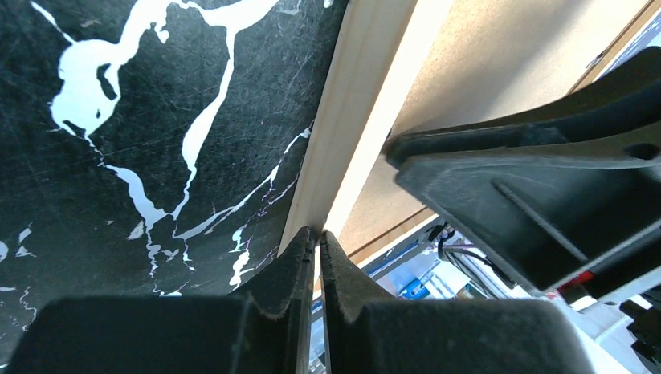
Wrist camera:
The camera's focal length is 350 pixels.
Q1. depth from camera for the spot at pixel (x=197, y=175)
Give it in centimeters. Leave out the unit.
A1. 10.1

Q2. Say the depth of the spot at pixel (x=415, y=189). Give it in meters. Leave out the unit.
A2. 0.133

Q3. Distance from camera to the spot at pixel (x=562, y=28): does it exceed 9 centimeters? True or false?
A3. True.

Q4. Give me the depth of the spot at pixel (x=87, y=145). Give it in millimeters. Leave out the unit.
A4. 72

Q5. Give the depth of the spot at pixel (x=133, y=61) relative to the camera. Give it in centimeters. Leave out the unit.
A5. 6.6

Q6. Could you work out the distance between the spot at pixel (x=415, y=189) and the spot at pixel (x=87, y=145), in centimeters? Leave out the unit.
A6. 10.5

